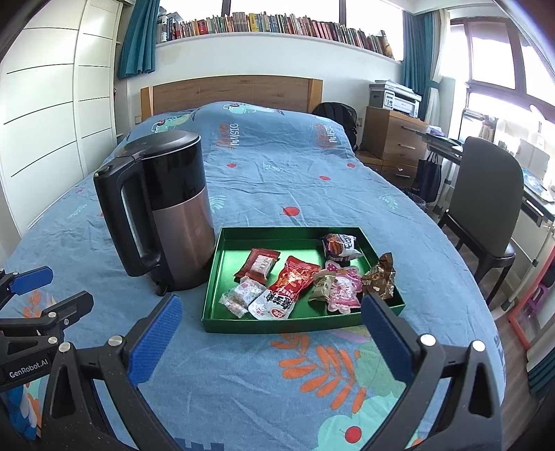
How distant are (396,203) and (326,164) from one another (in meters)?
0.404

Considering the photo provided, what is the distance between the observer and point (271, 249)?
1.383 ft

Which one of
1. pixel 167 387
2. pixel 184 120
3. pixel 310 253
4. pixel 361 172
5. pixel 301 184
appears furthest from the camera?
pixel 184 120

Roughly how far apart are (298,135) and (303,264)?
919mm

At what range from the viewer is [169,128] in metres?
1.166

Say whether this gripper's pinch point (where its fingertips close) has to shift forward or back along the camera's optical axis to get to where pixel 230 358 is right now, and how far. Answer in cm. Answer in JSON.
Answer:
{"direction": "forward", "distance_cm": 10.0}

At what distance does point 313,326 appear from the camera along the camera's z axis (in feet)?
0.875

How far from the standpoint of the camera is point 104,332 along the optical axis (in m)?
0.229

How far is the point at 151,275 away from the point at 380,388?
1.295 ft

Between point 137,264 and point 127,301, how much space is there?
0.393 ft

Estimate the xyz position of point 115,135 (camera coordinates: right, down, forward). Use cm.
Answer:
(-141.7, -88.5, 140.6)

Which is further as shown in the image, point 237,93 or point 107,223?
point 237,93

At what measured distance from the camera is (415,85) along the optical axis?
1296 millimetres

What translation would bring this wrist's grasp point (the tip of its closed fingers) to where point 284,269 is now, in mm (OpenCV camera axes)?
(21, 27, 230)

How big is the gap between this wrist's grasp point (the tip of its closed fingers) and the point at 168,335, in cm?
6.8

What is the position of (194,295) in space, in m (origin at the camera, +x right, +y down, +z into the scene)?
(-0.126, 0.103, 0.323)

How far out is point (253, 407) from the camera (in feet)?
0.587

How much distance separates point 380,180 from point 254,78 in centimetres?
133.7

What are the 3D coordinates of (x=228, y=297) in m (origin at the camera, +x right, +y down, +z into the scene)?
(-0.064, 0.096, 0.300)

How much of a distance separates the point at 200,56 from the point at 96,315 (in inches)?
75.48

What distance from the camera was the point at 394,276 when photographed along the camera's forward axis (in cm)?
29.6

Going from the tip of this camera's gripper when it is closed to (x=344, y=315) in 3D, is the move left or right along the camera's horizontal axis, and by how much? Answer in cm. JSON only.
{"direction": "right", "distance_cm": 9.7}

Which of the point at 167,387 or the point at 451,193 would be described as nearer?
the point at 167,387

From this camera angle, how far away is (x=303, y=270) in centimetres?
36.4

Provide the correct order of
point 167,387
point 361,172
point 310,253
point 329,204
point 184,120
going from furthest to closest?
point 184,120
point 361,172
point 329,204
point 310,253
point 167,387

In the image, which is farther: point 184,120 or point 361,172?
point 184,120

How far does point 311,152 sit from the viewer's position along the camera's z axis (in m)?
1.047
